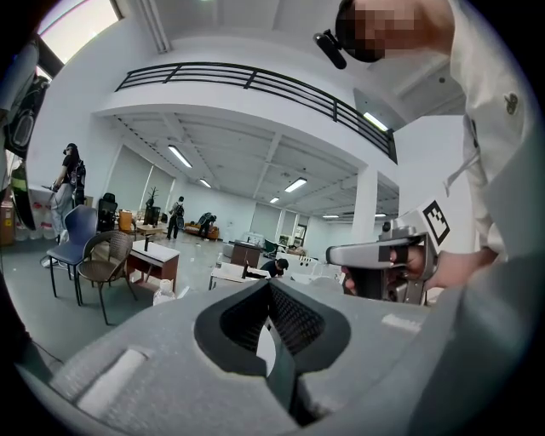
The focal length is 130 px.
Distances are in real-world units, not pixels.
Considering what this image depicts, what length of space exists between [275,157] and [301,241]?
348.2 centimetres

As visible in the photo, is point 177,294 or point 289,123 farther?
point 177,294

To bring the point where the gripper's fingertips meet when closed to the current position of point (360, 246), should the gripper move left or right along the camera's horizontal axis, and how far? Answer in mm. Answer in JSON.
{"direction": "right", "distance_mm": 101}

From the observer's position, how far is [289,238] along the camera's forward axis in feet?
16.616

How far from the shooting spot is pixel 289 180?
3912 mm

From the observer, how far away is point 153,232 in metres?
3.491

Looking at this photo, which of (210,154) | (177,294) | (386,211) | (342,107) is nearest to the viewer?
(177,294)

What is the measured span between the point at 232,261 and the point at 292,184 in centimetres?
274.7

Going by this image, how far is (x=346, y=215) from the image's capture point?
15.306ft

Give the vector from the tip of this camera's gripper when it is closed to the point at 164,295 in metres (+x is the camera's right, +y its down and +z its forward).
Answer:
(-0.310, 0.175, 0.166)

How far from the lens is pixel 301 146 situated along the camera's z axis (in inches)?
86.80

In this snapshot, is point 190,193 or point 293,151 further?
point 190,193

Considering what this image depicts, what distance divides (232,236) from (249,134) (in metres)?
3.776

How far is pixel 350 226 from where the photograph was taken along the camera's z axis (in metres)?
4.680

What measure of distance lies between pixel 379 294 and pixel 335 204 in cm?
522.9

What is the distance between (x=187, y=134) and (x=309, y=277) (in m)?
3.675

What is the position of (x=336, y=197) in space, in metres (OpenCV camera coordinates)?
(2.354, -0.670, 4.176)

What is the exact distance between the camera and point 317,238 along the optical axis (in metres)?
5.223

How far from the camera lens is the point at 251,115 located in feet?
4.540

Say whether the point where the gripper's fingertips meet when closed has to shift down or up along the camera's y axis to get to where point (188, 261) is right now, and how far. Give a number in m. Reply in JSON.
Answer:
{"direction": "down", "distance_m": 1.140}

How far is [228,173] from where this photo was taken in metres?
4.343

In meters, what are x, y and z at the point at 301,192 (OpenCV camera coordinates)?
(1.228, -0.887, 4.746)

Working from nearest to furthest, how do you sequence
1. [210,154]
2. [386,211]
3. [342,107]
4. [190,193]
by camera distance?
[342,107] < [210,154] < [386,211] < [190,193]

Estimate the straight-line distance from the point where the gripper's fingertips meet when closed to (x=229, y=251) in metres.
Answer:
4.628

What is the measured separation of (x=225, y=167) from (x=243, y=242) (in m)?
2.469

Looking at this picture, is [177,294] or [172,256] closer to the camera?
[172,256]

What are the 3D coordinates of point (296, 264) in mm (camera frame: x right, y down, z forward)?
(912, 1613, 4098)
